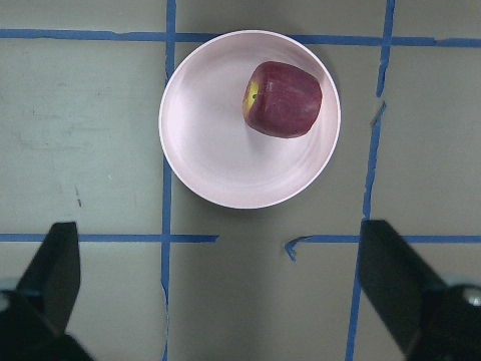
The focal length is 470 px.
which one is shorter in length in real life, the wide pink plate at (239, 167) or the apple?
apple
Which way in the image, up or down, should the robot move the apple to put it at the wide pink plate at (239, 167)?
down
